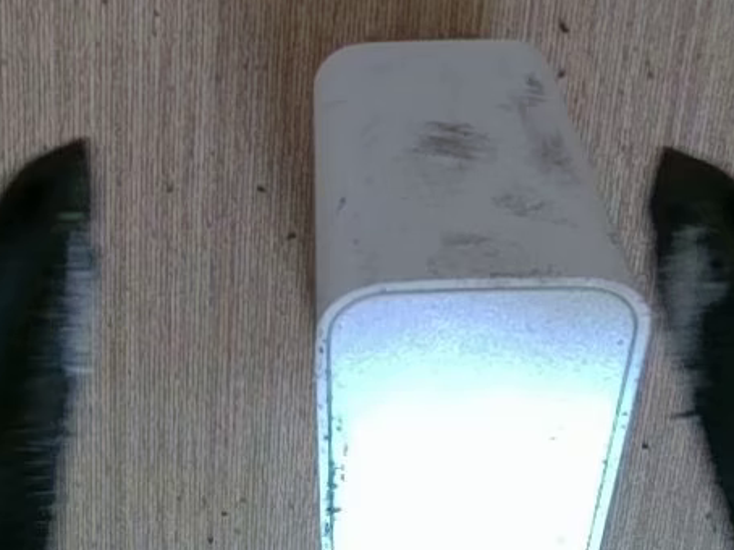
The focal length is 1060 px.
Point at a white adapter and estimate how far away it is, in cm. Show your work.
Position in the image: (480, 309)
Opposite edges: (317, 351), (643, 348)
Size in the image = √((643 - 317)² + (351 - 348)²) = 326 px
Actual size ≈ 2.5 cm
Depth = focal length · actual size / size in the image = 1060 · 2.5 / 326 = 8.1 cm
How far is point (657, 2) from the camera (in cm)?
13.7
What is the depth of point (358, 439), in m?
0.086
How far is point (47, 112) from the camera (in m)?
0.141
